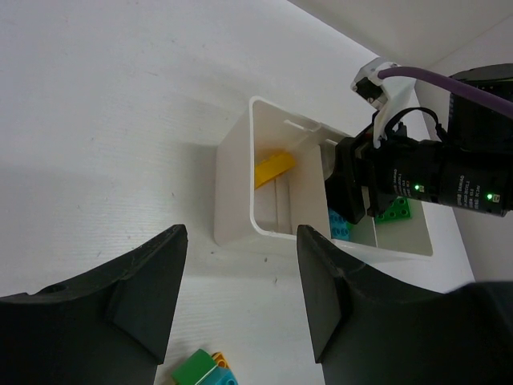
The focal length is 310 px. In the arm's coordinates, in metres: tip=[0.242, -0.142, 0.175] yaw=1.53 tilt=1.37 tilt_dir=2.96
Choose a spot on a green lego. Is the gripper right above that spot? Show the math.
Green lego: at (397, 212)
Where the gripper would land: (143, 283)
Error right in the picture ≈ 0.315 m
Error up in the picture ≈ 0.117 m
Picture right, in the arm's axes = (cos(yaw), sin(yaw)) = (cos(1.53), sin(1.53)) = (0.041, 0.999)
Picture up, in the arm's axes = (-sin(yaw), cos(yaw)) = (-0.999, 0.041)
Move = error right · picture right + error up · picture up = 0.315 · (0.041, 0.999) + 0.117 · (-0.999, 0.041) = (-0.104, 0.319) m
Goal = tip + move = (0.242, -0.142) + (-0.104, 0.319) = (0.138, 0.177) m
Distance to move = √((-0.104)² + 0.319²) = 0.336 m
Lined up (within 0.02 m)? 0.336 ≥ 0.02, so no
